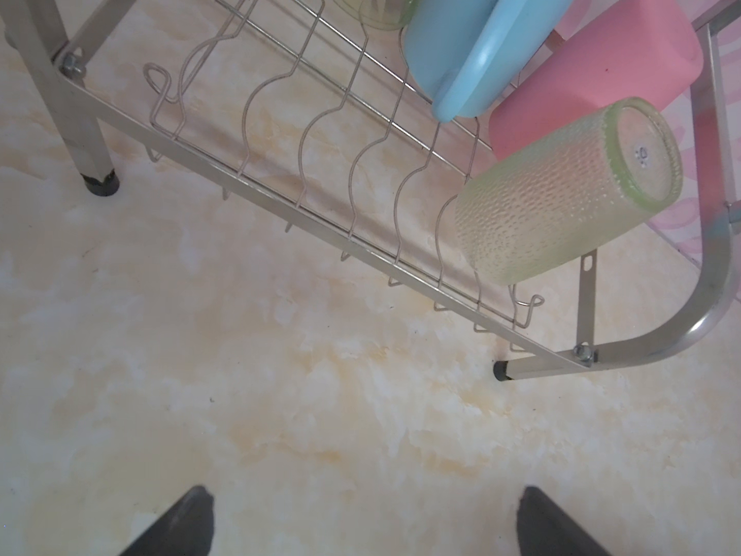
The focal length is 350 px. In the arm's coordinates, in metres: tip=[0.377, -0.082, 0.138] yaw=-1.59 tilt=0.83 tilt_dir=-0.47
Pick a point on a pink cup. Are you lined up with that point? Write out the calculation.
Pink cup: pixel (634, 54)
Going straight down, the gripper lands at: (264, 455)
Gap right in the picture ~ 0.155 m
Gap up in the picture ~ 0.199 m
Picture right, in the arm's axes = (cos(yaw), sin(yaw)) = (cos(-1.59), sin(-1.59)) = (-0.019, -1.000)
Picture up, in the arm's axes = (-sin(yaw), cos(yaw)) = (1.000, -0.019)
Move = gap right * picture right + gap up * picture up = 0.155 * (-0.019, -1.000) + 0.199 * (1.000, -0.019) = (0.196, -0.159) m
Goal = tip + move = (0.377, -0.082) + (0.196, -0.159) = (0.573, -0.241) m
Length of the move = sqrt(0.196**2 + (-0.159)**2) = 0.252 m
Lined up (within 0.02 m)? 0.252 >= 0.02, so no
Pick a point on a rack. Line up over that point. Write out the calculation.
Rack: pixel (400, 239)
Going straight down, the gripper lands at: (264, 455)
Gap right in the picture ~ 0.093 m
Gap up in the picture ~ 0.146 m
Picture right, in the arm's axes = (cos(yaw), sin(yaw)) = (cos(-1.59), sin(-1.59)) = (-0.019, -1.000)
Picture up, in the arm's axes = (-sin(yaw), cos(yaw)) = (1.000, -0.019)
Move = gap right * picture right + gap up * picture up = 0.093 * (-0.019, -1.000) + 0.146 * (1.000, -0.019) = (0.144, -0.096) m
Goal = tip + move = (0.377, -0.082) + (0.144, -0.096) = (0.521, -0.178) m
Length of the move = sqrt(0.144**2 + (-0.096)**2) = 0.173 m
Lined up to begin with (within 0.02 m)? 0.173 >= 0.02, so no
